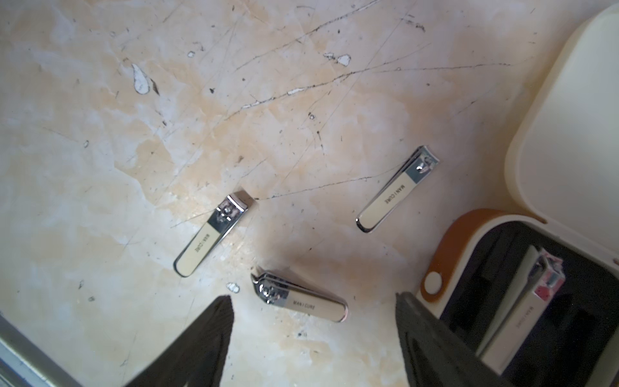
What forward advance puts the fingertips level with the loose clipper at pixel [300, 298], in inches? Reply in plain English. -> Counting only the direction the gripper points, the loose clipper at pixel [300, 298] is ahead of the jaw tips by 1 in.
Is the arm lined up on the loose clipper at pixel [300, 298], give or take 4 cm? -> Yes
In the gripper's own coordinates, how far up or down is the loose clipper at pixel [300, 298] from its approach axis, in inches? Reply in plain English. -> The up/down move of the end effector in its own frame that lines it up with the loose clipper at pixel [300, 298] is 1 in down.
